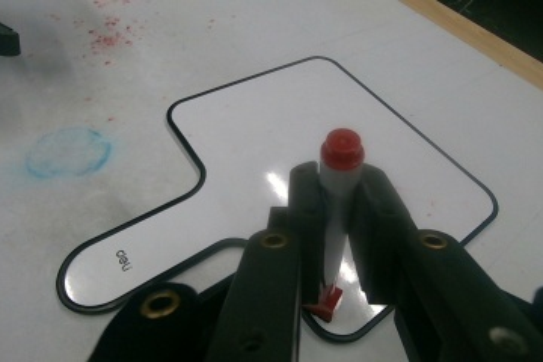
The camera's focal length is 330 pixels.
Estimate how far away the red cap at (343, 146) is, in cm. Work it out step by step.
Physical span ≈ 1.1 cm
Opposite edges: (343, 128), (343, 169)
Span in the image = 169 - 128 = 41 px
Depth = focal length · physical span / span in the image = 330 · 1.1 / 41 = 8.9 cm
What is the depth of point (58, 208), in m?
0.189
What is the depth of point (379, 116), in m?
0.268
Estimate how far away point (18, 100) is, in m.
0.234
